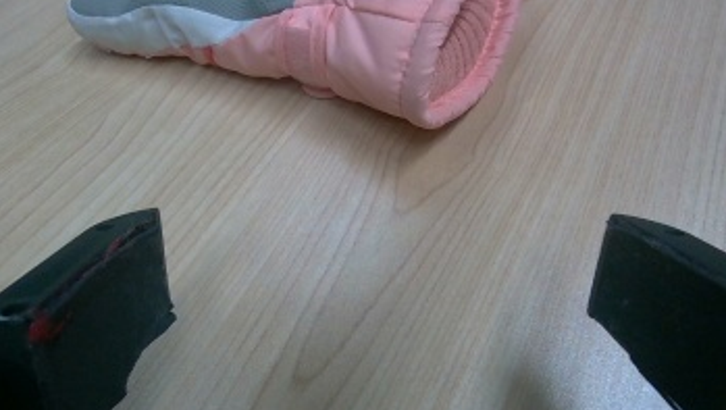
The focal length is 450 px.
[INFO] viewer distance to the spot at 288,338: 12.2 centimetres.
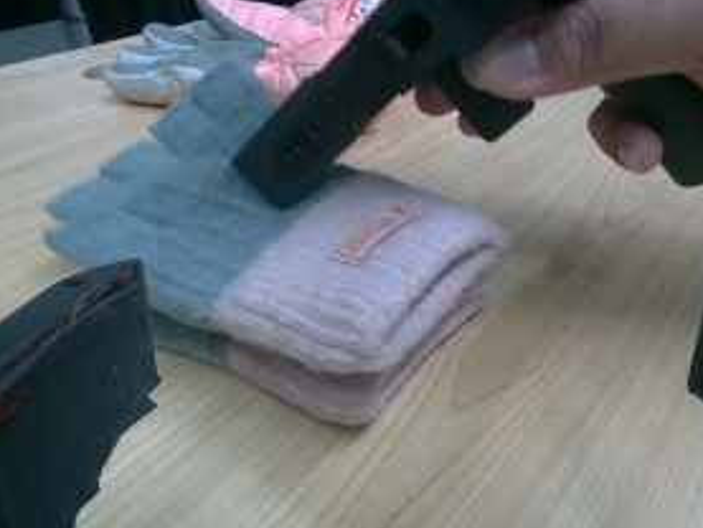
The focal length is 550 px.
[INFO] viewer distance to the spot at 407,432: 15.5 centimetres.
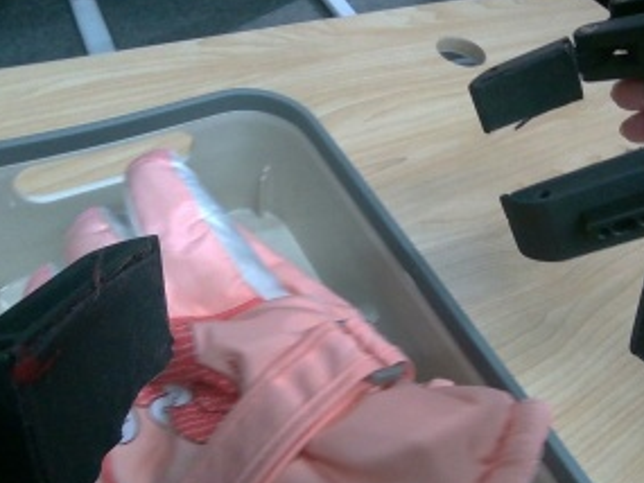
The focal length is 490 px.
[INFO] viewer distance to the spot at 315,80: 41.6 centimetres.
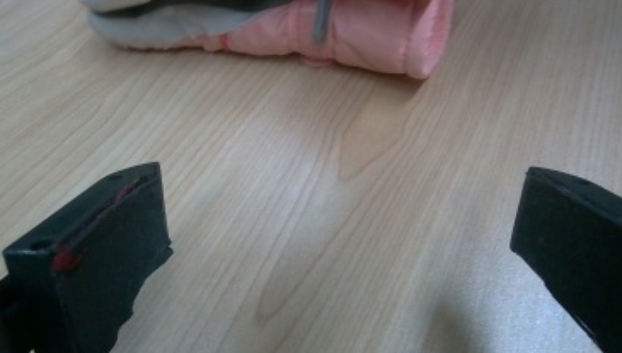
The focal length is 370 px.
[INFO] viewer distance to the spot at 241,178: 15.1 centimetres.
